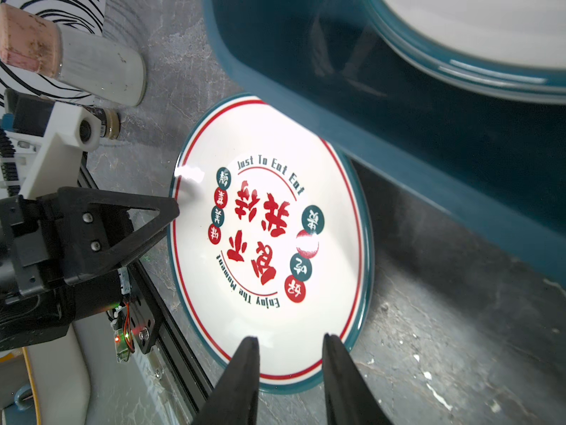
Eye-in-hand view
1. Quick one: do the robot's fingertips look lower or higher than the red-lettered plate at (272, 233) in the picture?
In the picture, the robot's fingertips appear lower than the red-lettered plate at (272, 233).
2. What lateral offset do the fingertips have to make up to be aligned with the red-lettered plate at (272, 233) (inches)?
I'd say 0.4 in to the left.
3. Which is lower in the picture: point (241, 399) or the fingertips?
In the picture, point (241, 399) appears lower than the fingertips.
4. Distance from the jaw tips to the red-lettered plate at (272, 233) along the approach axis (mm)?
Close to 91 mm.
